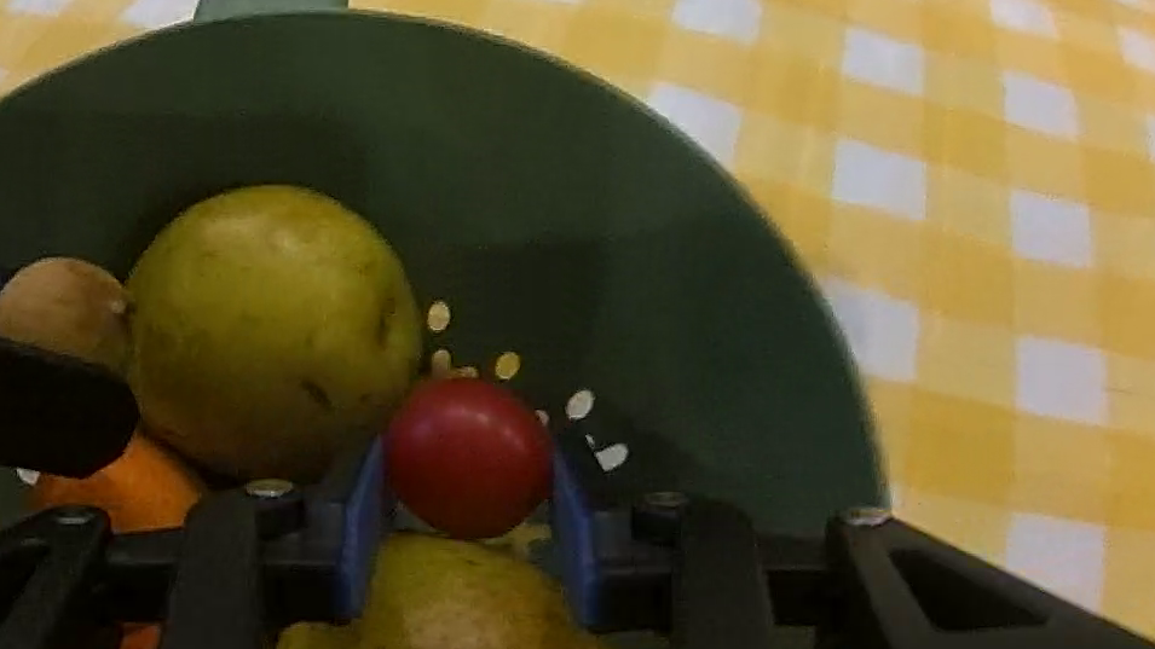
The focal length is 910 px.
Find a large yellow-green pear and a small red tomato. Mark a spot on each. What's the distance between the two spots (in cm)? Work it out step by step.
Large yellow-green pear: pixel (273, 329), depth ≈ 16.0 cm
Small red tomato: pixel (469, 456), depth ≈ 13.8 cm
Gap in the image plane ≈ 3.9 cm
Depth gap = 16.0 - 13.8 = 2.2 cm
Straight-line distance = sqrt(gap in the image plane^2 + depth gap^2) = sqrt(3.9^2 + 2.2^2) = 4.5 cm
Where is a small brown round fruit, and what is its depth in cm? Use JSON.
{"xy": [62, 305], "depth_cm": 13.0}
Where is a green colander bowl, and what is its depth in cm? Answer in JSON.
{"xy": [485, 154], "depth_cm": 17.5}
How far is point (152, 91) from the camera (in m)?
0.176
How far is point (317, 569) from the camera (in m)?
0.096
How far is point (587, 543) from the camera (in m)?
0.105
